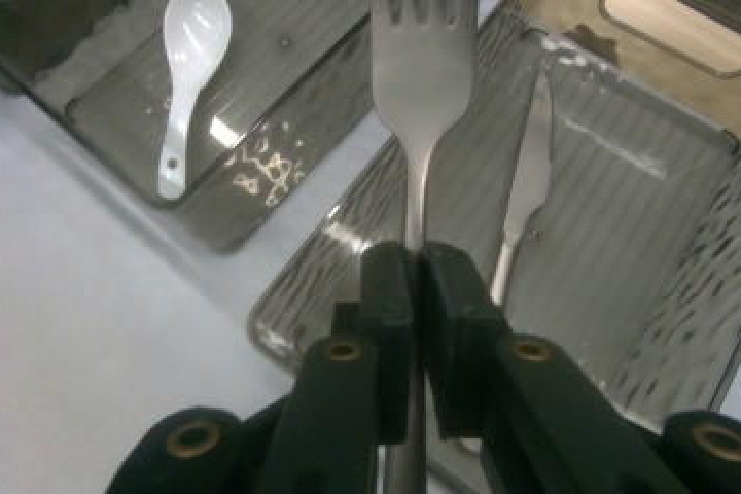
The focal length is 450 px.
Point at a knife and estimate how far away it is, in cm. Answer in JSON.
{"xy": [532, 180], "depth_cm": 26.2}
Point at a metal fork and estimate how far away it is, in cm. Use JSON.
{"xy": [422, 46], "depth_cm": 8.9}
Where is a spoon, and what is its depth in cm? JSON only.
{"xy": [204, 50], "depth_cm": 27.2}
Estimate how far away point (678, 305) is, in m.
0.221
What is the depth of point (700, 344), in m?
0.186
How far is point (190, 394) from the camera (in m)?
0.232
